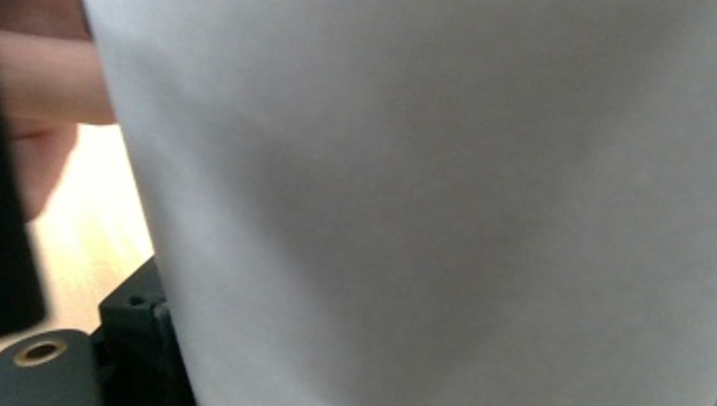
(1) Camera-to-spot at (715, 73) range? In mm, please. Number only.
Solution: 39
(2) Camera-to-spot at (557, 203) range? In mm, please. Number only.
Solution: 44
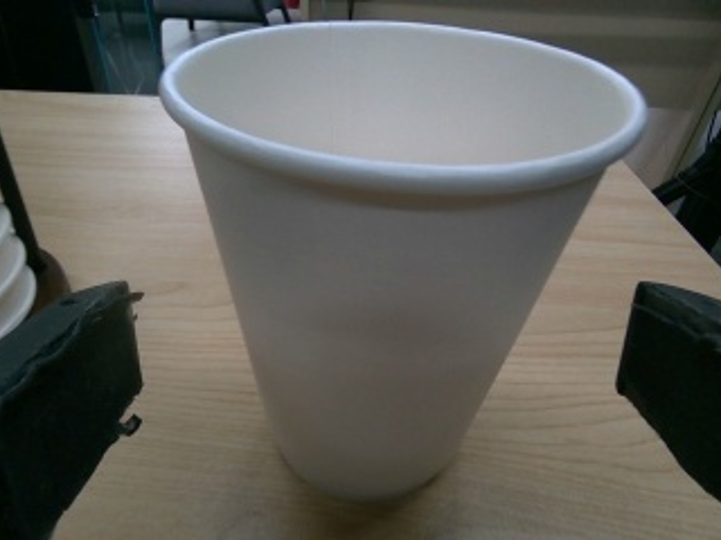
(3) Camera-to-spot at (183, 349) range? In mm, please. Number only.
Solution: 179
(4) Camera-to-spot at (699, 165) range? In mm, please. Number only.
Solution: 1249
